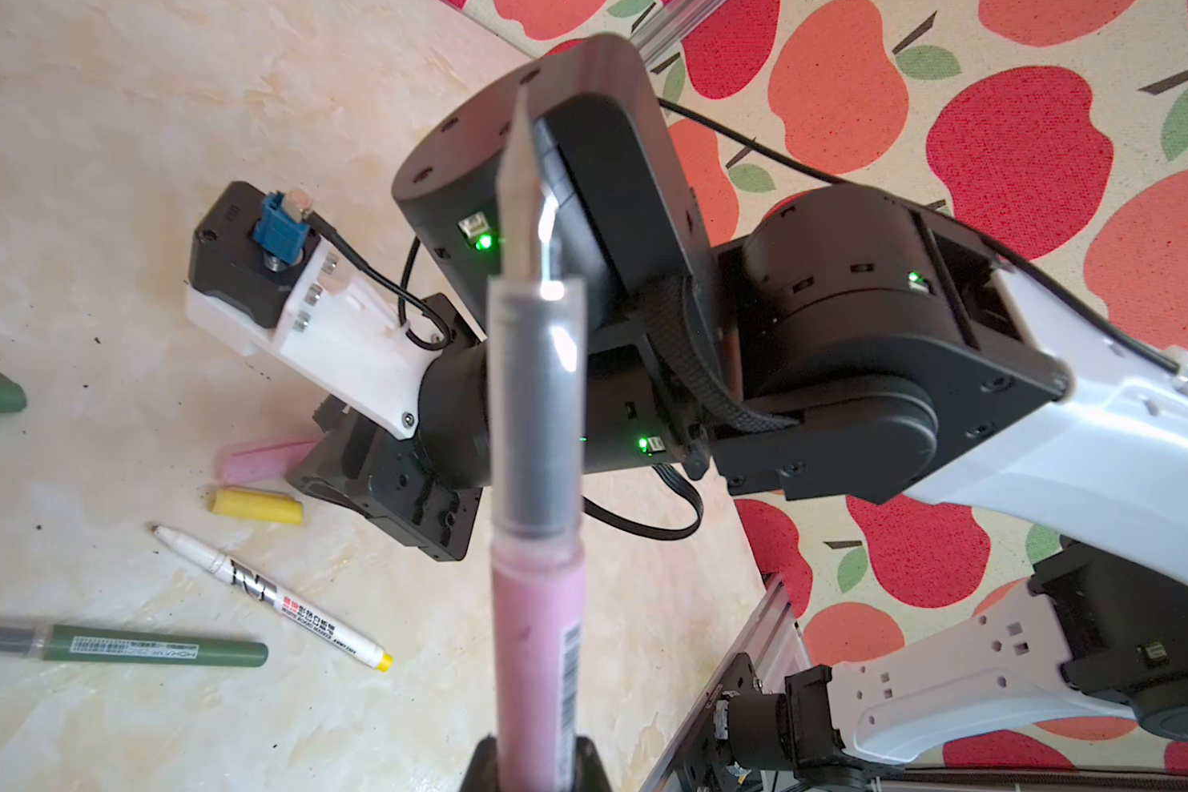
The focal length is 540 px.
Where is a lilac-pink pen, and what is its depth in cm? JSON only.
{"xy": [536, 303], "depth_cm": 5.2}
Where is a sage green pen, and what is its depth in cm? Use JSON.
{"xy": [71, 643], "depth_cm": 19.9}
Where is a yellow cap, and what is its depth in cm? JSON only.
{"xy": [242, 503], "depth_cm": 25.9}
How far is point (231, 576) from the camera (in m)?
0.25
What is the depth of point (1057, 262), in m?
0.56
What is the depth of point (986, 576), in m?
0.65
